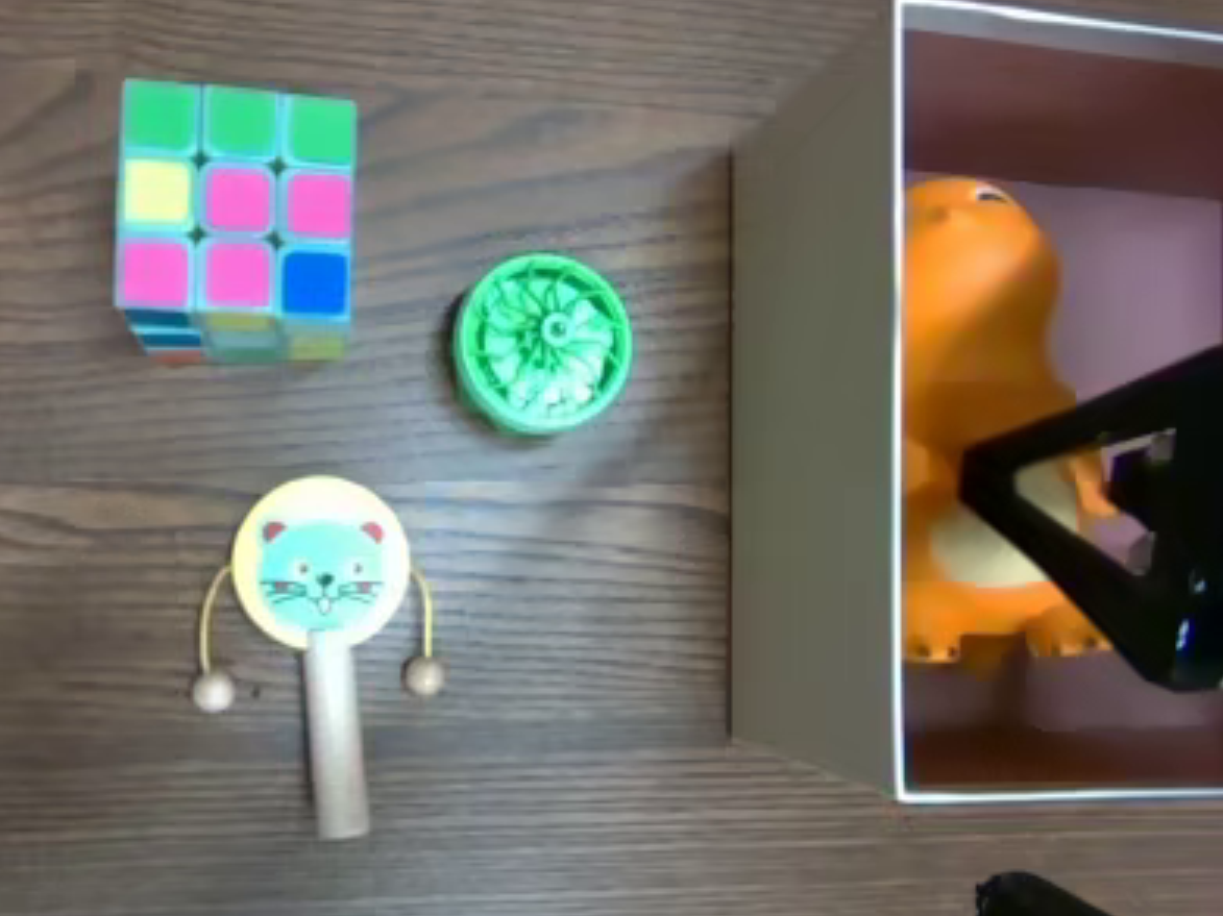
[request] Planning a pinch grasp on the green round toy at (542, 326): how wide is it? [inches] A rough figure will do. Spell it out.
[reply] two inches
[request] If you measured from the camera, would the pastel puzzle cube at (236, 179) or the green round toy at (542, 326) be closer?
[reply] the pastel puzzle cube
